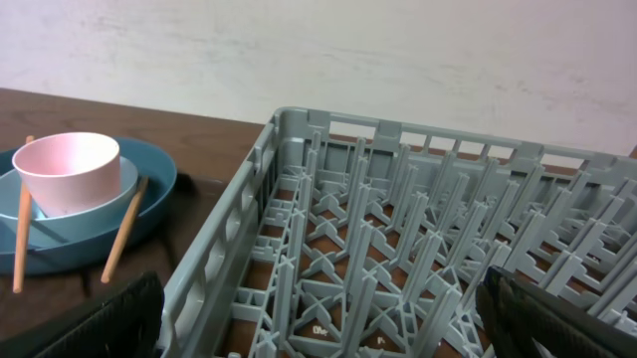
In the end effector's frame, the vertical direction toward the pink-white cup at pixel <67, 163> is down.
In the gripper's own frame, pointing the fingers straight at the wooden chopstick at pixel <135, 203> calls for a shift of 16.7 centimetres left and 7.4 centimetres down.
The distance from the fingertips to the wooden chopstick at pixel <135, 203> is 26.1 centimetres.
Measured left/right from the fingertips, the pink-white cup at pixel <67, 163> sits 23.3 centimetres left.
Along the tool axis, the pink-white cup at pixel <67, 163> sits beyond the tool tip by 20.4 centimetres.
